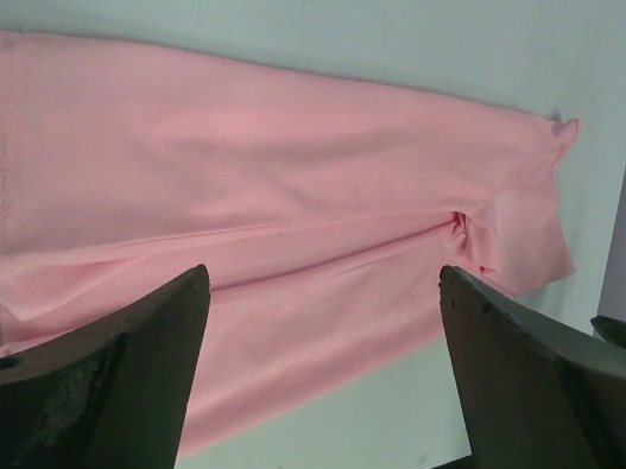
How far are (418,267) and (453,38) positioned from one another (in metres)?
0.206

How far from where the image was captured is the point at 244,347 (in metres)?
0.313

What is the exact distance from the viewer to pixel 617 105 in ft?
2.174

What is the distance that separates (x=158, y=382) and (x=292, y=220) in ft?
0.708

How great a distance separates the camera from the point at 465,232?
1.443 ft

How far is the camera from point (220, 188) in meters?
0.281

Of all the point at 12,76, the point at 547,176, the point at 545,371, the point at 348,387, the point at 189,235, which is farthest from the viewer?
the point at 547,176

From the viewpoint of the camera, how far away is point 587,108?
1.963 feet

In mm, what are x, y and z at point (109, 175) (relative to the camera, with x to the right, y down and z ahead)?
(-106, -31, 244)

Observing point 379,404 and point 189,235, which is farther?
point 379,404

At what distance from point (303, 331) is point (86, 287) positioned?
0.153m

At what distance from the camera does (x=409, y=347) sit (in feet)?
1.383

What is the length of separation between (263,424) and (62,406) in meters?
0.287

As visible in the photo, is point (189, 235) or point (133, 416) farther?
point (189, 235)

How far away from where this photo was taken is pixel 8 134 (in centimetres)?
21.3

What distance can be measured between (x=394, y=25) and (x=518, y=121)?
0.194 meters

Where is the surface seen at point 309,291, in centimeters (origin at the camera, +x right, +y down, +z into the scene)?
(-0.2, 4.1, 33.8)

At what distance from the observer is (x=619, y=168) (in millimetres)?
706

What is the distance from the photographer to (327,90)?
0.321 m

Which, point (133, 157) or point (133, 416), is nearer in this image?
point (133, 416)

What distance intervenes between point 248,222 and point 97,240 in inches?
3.50

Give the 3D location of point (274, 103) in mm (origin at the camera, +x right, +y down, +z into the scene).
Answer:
(-24, -83, 295)

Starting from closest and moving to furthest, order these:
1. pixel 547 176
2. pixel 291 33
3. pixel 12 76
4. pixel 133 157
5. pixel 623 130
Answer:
1. pixel 12 76
2. pixel 133 157
3. pixel 291 33
4. pixel 547 176
5. pixel 623 130
